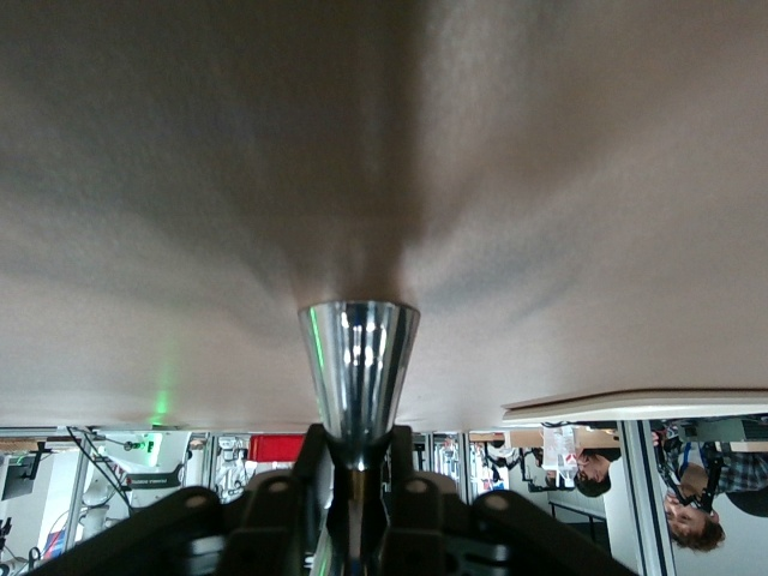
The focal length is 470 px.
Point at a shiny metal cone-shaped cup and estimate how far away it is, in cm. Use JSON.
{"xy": [358, 341], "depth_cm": 13.3}
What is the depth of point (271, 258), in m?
0.10
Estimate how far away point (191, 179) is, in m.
0.07
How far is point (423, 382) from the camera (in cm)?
31.1
